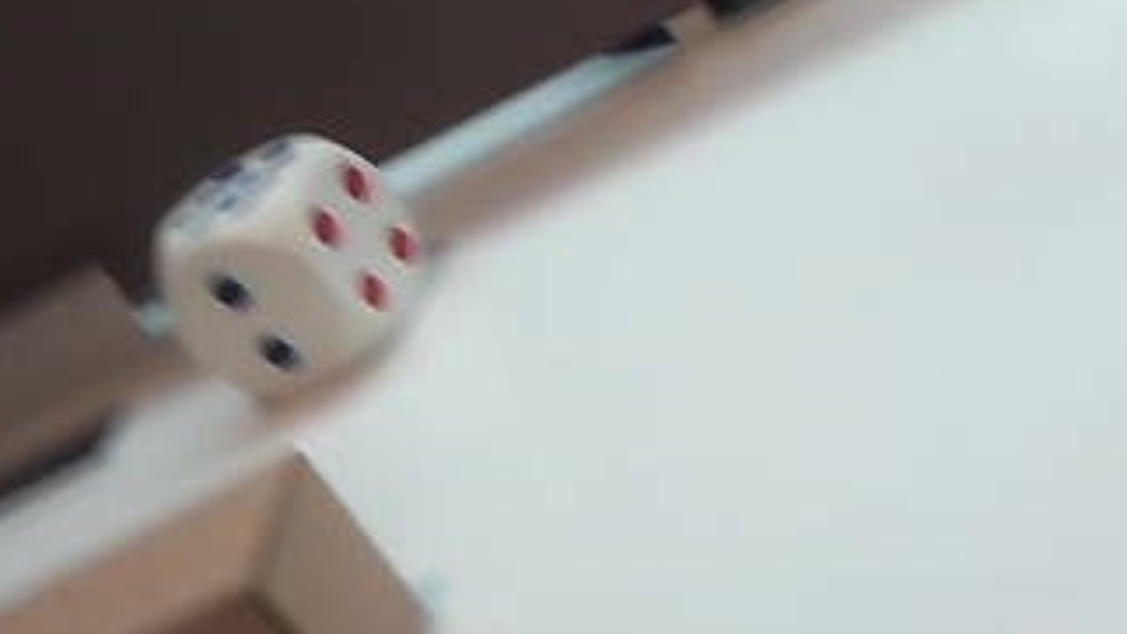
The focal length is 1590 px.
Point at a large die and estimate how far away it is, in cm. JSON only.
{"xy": [292, 253], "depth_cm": 63.6}
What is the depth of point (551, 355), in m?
0.580
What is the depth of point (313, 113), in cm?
80.8
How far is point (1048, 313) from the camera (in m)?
0.436
